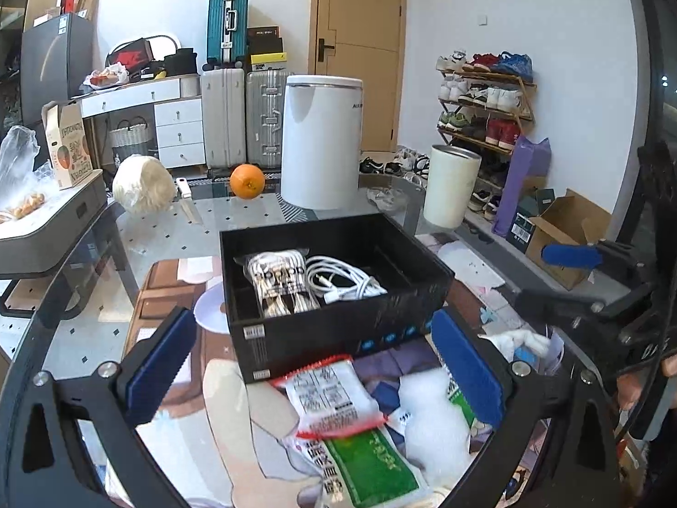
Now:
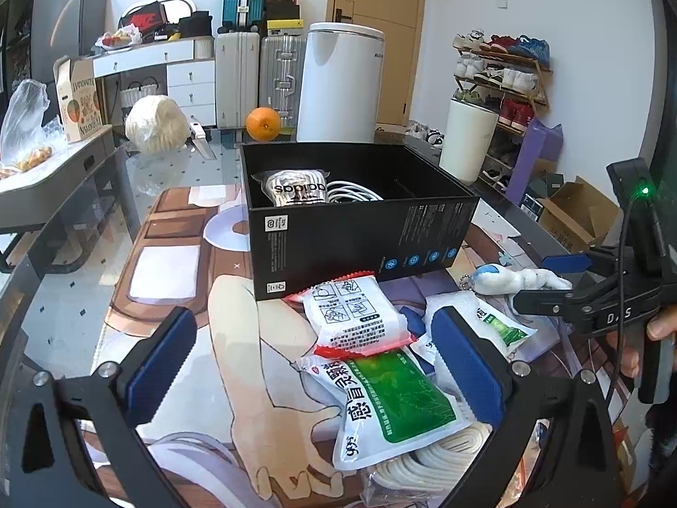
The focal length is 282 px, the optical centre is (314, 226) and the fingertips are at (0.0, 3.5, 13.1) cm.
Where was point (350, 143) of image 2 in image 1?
[326, 219]
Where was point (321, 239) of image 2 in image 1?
[297, 337]
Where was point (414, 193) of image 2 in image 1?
[395, 263]
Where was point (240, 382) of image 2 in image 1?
[235, 457]
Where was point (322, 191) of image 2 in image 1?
[301, 275]
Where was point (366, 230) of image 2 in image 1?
[341, 324]
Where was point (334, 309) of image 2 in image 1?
[312, 399]
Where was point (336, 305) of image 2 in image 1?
[314, 395]
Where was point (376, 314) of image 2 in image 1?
[350, 402]
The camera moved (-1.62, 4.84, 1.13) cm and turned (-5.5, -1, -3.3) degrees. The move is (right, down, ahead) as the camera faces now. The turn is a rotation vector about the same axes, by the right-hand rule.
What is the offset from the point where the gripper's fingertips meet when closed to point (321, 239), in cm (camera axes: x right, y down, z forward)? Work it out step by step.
Match in image 1: (297, 337)
Lens distortion: too large to triangulate
Depth ≈ 17.2 cm
Right of the camera = (x - centre x) · depth / focal length = (321 - 314) · 17.2 / 282 = 0.4 cm
Down from the camera = (y - centre y) · depth / focal length = (239 - 226) · 17.2 / 282 = 0.8 cm
From the fingertips = (right, down, depth) - fingertips = (0.4, 0.8, 17.2) - (0.0, 3.5, 13.1) = (0.4, -2.7, 4.1) cm
Between the fingers? no
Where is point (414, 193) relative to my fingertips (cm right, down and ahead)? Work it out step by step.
Match in image 1: (395, 263)
Lens distortion: small
Without the rotation = (395, 263) rotated by (5.5, 1, 3.3) degrees = (398, 241)
Disparity in y = 241 - 193 = 48 px
Pixels from centre = 241 - 226 = 15 px
Depth = (focal length · move down - pixels from centre · move ahead) / disparity = (282 · 4.84 - 15 · 1.13) / 48 = (1364.88 - 16.95) / 48 = 1347.93 / 48 = 28.1 cm
Right of the camera ≈ 10.5 cm
Down from the camera ≈ -3.5 cm
From the fingertips = (right, down, depth) - fingertips = (10.5, -3.5, 28.1) - (0.0, 3.5, 13.1) = (10.5, -7.0, 15.0) cm
Between the fingers? no
